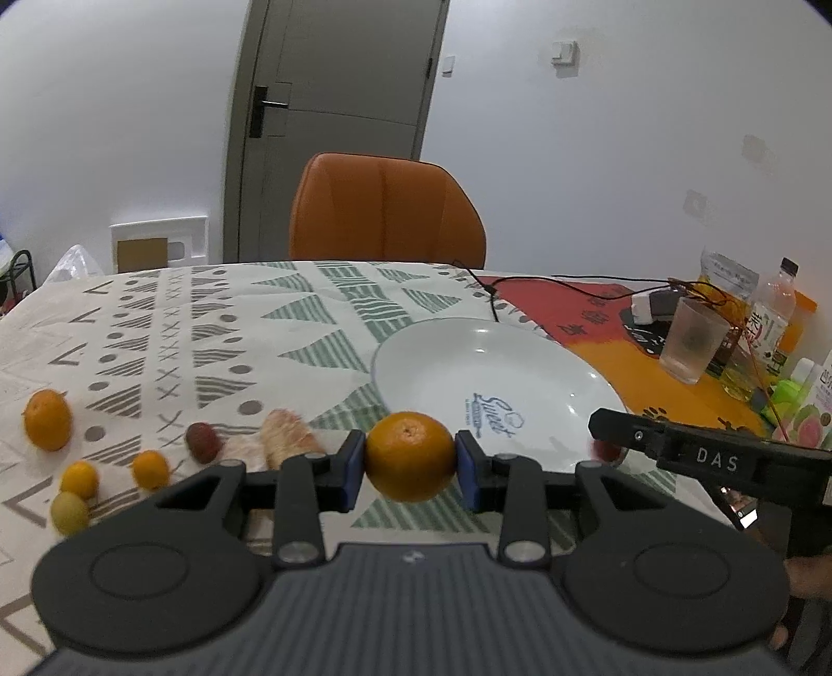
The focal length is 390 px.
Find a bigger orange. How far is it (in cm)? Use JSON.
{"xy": [411, 456], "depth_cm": 12.5}
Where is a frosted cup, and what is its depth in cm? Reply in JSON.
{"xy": [697, 332], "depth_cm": 40.8}
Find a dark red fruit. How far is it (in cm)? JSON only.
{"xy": [203, 442], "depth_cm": 20.9}
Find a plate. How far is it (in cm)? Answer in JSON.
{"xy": [504, 384], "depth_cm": 34.4}
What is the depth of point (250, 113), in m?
1.29
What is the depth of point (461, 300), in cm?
51.0
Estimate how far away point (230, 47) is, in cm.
108.7
